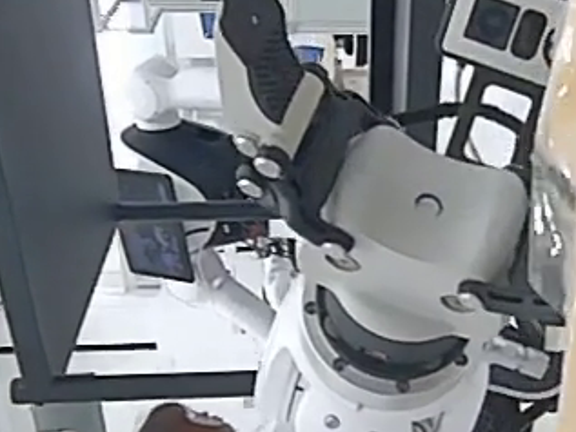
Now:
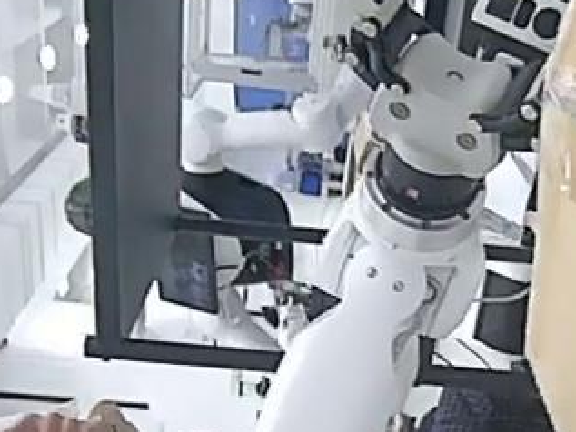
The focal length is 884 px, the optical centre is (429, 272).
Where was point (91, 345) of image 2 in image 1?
[21, 391]
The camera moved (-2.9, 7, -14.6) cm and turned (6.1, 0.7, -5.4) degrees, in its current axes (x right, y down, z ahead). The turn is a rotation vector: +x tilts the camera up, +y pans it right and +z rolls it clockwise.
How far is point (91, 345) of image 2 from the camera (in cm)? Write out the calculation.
Same point in image 1: (21, 391)
Lens distortion: small
With the camera's turn undone = (21, 391) rotated by (-6.1, -0.7, 5.4) degrees = (-14, 449)
Disparity in x = -14 − 91 = -105 px
Pixels from centre = -14 − 429 = -443 px
Depth = (focal length × move right − pixels from centre × move ahead) / disparity = (884 × (-2.9) − (-443) × (-14.6)) / (-105) = (-2563.6 − 6467.8) / (-105) = -9031.4 / (-105) = 86.0 cm
